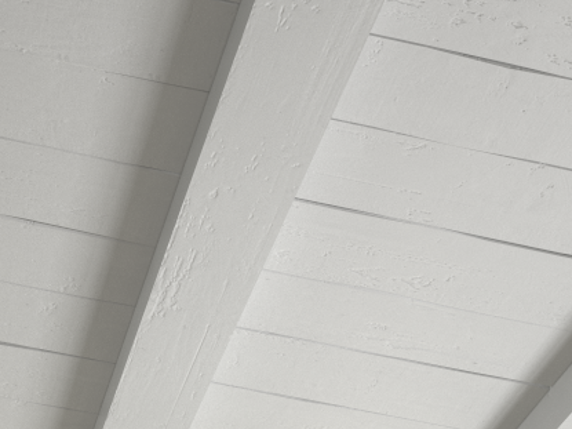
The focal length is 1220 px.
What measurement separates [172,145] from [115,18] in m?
0.27

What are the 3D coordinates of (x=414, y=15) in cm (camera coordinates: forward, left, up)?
(185, -18, 29)

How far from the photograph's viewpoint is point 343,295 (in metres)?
2.30

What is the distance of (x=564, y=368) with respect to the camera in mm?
2462

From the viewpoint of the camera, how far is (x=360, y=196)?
212cm

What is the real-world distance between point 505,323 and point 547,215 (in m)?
0.29

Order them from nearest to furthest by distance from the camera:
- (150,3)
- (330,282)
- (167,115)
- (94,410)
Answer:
1. (150,3)
2. (167,115)
3. (330,282)
4. (94,410)

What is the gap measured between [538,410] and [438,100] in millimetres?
852

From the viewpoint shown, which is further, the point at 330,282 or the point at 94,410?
the point at 94,410

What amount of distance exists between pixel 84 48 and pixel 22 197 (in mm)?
351

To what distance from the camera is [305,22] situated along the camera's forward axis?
5.70 ft

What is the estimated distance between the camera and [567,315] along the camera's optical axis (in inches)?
92.3

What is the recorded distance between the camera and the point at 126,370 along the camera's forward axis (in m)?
2.30

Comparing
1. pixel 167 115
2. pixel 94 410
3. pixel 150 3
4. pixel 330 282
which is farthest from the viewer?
pixel 94 410

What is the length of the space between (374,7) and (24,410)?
50.5 inches

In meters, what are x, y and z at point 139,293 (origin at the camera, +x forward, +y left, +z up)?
(2.29, 0.27, -0.15)

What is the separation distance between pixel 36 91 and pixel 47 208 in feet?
0.87

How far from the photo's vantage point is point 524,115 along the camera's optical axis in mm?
1994

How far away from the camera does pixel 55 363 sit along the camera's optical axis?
2.44m

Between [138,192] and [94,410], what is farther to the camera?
[94,410]

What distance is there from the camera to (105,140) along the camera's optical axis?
2.01 meters

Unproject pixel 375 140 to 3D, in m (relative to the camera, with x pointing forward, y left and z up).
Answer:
(2.03, -0.14, 0.12)
